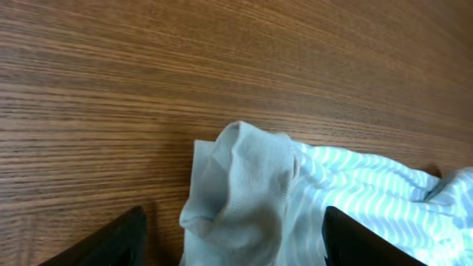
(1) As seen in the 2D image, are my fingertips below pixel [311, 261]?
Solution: no
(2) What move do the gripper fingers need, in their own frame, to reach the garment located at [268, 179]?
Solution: right by 0.6 in / up by 0.3 in / forward by 0.5 in
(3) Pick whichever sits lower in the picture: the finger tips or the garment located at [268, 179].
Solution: the finger tips
